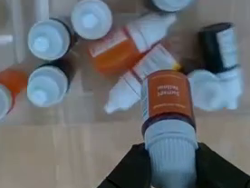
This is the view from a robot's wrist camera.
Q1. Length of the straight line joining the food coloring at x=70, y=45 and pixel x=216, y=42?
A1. 81 mm

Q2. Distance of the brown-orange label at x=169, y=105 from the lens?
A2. 100 mm

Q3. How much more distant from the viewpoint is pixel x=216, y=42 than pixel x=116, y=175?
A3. 80 mm

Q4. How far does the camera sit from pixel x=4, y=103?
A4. 150 mm

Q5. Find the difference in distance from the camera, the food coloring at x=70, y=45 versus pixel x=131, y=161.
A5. 77 mm

